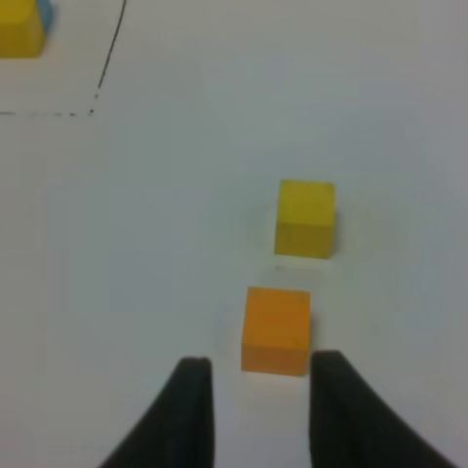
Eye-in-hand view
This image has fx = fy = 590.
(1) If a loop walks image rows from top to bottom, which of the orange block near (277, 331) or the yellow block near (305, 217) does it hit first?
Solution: the yellow block
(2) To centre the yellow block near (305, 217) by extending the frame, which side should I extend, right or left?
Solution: right
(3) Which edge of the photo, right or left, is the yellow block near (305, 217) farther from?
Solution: left
